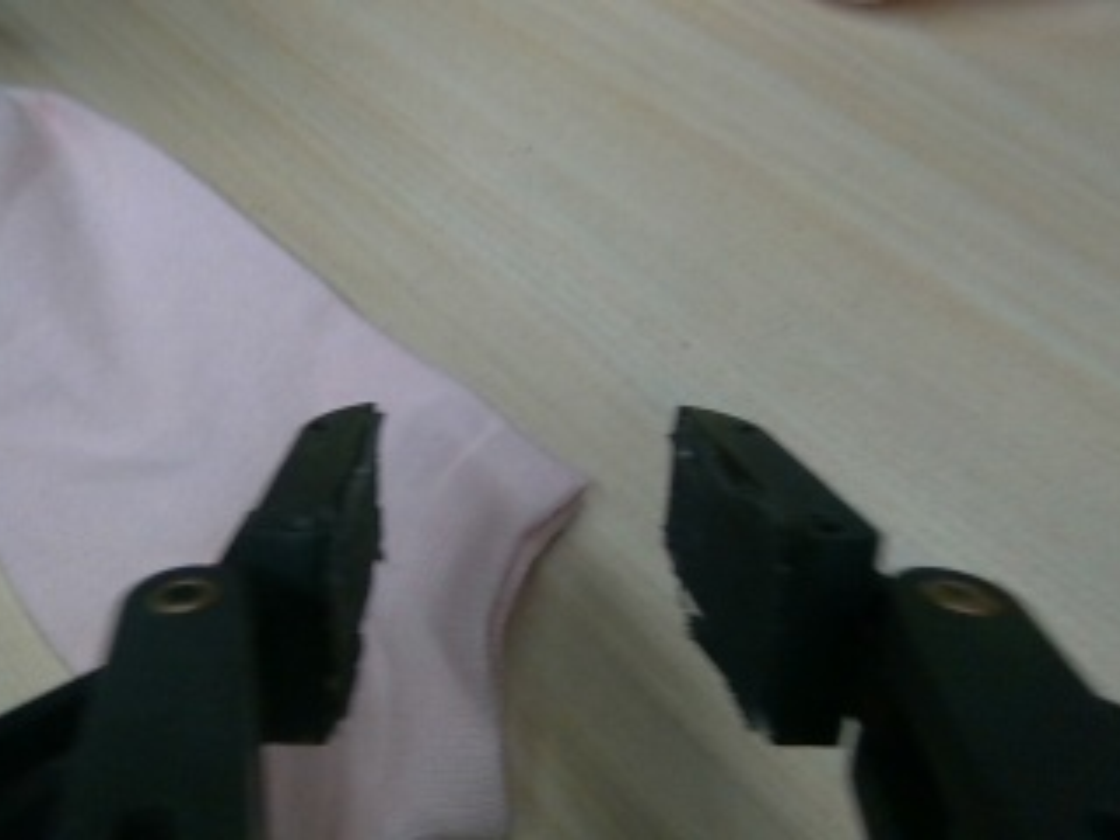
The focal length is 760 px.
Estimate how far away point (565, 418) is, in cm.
13.8
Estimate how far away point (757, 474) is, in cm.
7.9
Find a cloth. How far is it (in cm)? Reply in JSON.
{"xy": [124, 348], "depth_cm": 15.3}
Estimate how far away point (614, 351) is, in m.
0.142
